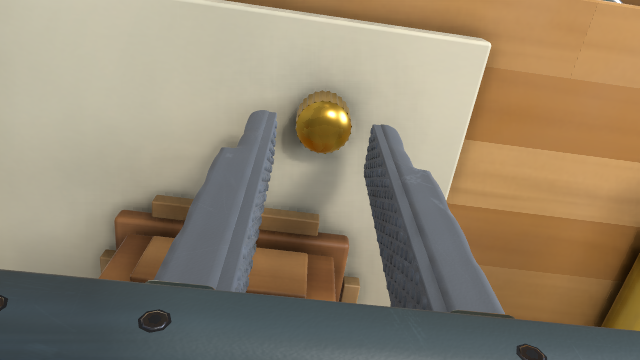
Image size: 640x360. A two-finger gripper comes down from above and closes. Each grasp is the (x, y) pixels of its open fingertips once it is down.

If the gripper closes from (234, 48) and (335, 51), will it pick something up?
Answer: No

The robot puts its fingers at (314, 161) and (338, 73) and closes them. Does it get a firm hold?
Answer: Yes

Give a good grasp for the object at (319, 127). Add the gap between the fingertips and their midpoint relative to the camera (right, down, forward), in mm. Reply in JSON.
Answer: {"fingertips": [[275, 119], [369, 117]], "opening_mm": 47, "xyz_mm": [1, -31, 235]}

